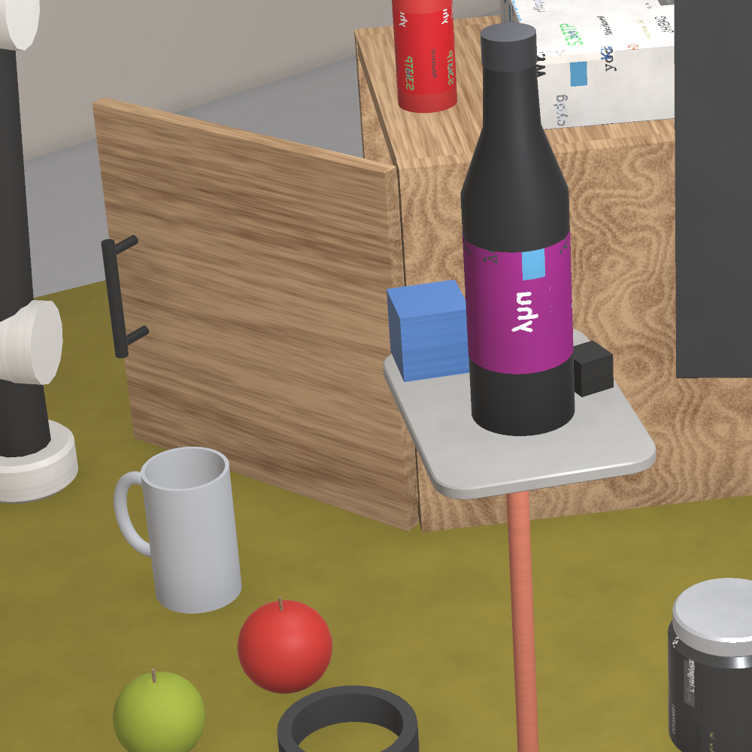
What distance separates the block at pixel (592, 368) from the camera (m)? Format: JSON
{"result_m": 1.40}

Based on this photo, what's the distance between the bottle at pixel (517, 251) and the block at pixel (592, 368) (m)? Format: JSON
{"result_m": 0.12}

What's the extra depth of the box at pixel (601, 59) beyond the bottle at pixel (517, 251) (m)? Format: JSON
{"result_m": 0.46}

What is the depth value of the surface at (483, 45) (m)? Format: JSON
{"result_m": 1.28}

